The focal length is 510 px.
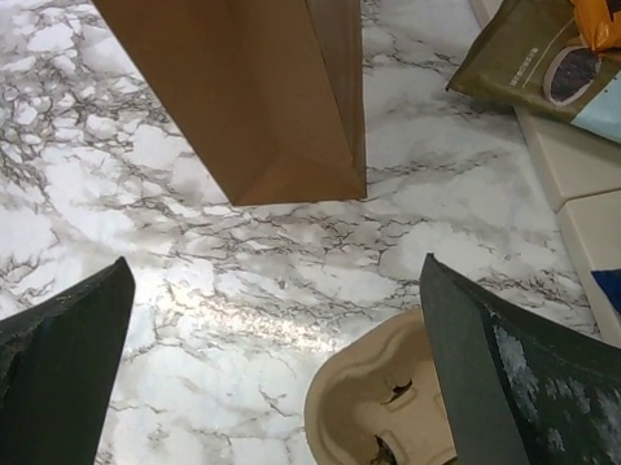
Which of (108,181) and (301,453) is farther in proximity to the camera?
(108,181)

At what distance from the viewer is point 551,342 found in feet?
0.288

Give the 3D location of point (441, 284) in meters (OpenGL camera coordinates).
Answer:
(0.033, -0.013, -0.131)

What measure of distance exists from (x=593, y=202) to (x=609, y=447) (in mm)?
322

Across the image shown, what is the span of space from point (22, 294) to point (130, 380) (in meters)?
0.133

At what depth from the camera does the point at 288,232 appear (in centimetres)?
40.5

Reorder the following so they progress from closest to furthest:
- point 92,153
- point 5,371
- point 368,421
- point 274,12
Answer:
point 5,371 → point 274,12 → point 368,421 → point 92,153

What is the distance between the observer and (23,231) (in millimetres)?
452

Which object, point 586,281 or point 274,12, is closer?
point 274,12

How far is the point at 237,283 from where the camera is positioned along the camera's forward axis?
398 millimetres

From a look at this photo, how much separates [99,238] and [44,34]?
0.271 meters

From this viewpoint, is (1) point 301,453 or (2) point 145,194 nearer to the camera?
(1) point 301,453

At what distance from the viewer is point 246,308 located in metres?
0.389

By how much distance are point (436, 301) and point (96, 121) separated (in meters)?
0.440

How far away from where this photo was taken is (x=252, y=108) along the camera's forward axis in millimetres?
315

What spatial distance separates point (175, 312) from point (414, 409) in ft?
0.653

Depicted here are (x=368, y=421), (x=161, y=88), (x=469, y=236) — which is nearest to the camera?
(x=161, y=88)

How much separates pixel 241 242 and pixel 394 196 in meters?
0.127

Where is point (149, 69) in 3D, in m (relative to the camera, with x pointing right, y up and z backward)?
(-0.083, 0.084, -0.256)

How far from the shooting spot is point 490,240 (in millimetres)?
374

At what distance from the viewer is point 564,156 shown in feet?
1.172

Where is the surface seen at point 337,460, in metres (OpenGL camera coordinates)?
(0.013, -0.112, -0.254)

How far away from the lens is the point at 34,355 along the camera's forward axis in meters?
0.094
